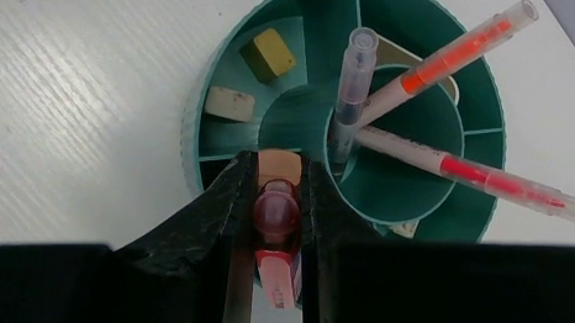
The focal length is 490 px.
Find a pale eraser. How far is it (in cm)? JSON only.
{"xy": [231, 102], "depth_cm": 20.2}
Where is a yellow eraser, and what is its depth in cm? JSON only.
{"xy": [272, 52], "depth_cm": 23.4}
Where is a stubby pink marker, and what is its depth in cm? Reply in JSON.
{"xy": [277, 234], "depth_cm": 11.7}
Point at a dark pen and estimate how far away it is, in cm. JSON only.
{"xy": [353, 80], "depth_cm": 15.1}
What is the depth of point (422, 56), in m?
0.248
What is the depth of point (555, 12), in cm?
37.0
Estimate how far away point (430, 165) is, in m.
0.193
